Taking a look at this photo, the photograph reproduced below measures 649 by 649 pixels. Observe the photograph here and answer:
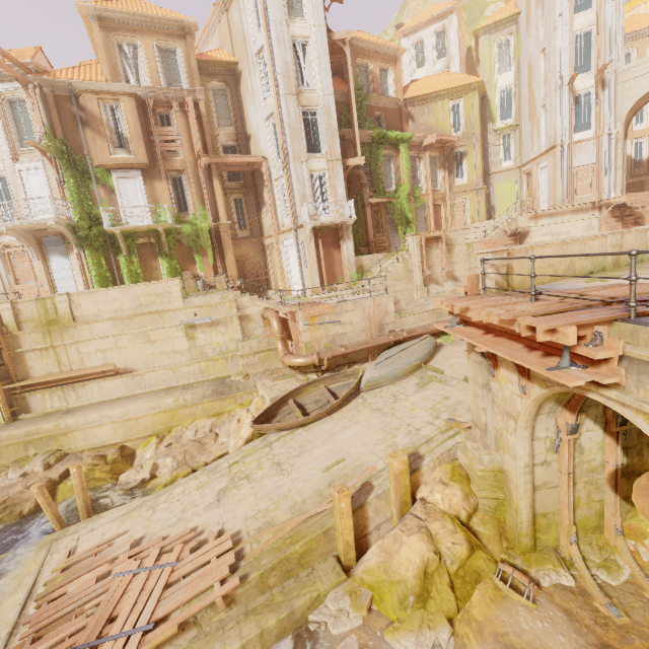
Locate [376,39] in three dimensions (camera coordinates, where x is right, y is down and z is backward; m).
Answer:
(4.35, -23.79, -27.05)

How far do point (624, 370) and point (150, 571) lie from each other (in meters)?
11.3

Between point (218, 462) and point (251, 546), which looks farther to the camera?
point (218, 462)

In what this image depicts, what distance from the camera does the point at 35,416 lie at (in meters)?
15.9

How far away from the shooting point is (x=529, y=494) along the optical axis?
7.62 meters

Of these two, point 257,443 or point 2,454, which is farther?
point 2,454

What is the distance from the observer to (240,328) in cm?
1834

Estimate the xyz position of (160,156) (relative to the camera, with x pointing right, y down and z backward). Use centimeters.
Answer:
(-1043, -1069, -2067)

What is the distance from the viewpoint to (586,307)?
230 inches

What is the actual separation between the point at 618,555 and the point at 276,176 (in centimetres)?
2388

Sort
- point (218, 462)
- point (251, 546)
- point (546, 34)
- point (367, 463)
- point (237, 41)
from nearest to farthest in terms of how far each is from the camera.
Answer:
point (251, 546) → point (367, 463) → point (218, 462) → point (237, 41) → point (546, 34)

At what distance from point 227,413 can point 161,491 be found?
4.42m

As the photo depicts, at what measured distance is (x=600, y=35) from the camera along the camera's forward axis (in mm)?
21969

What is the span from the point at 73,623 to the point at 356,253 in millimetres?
22241

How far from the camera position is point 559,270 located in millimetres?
9484

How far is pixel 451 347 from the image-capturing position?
17250mm

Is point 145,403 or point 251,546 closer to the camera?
point 251,546

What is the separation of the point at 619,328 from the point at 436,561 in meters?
6.48

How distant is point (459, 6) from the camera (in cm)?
3334

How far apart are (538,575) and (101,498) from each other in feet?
53.0

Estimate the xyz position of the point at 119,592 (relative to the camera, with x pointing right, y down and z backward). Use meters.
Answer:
(-5.18, 6.76, -8.18)

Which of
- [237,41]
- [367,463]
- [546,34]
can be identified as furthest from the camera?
[546,34]

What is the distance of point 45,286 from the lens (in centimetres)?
1988
